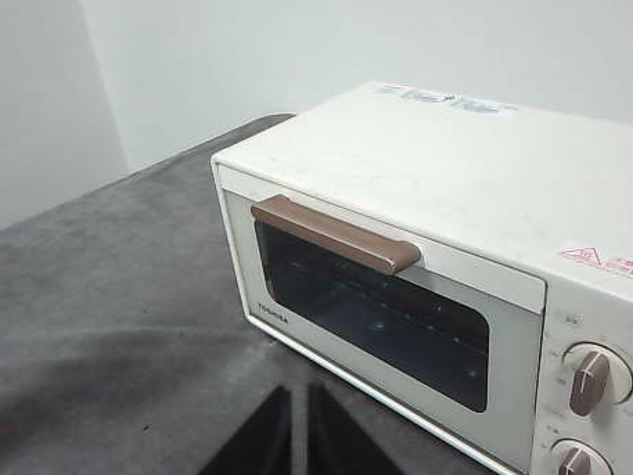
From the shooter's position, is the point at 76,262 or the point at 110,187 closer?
the point at 76,262

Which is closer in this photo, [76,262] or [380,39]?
[76,262]

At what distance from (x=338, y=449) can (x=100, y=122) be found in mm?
1621

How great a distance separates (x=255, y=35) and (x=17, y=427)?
0.773m

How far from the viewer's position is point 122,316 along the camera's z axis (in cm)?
67.4

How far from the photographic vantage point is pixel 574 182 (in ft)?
1.340

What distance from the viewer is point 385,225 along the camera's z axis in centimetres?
40.2

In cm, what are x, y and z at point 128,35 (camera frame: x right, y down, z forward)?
(-41.3, -44.3, 137.4)

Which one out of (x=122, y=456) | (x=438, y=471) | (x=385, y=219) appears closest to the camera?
(x=385, y=219)

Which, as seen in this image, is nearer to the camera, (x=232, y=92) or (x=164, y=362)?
(x=164, y=362)

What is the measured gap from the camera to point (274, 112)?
1161 millimetres

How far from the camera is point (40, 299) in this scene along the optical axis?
71.6cm

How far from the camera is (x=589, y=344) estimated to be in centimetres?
33.0

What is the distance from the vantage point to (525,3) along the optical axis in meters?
0.757

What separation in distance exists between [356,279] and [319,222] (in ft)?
0.278

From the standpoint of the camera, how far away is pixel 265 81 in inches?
44.72

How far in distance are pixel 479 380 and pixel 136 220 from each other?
1.923 ft

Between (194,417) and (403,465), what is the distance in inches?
7.26

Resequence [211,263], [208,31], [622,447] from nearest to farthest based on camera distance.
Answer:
[622,447] → [211,263] → [208,31]

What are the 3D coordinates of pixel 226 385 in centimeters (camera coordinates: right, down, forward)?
(-8.3, 13.7, 56.8)

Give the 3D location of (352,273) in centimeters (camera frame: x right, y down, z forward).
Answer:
(2.9, 2.9, 49.9)

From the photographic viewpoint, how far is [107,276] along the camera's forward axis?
0.747 metres

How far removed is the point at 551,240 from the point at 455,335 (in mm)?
93
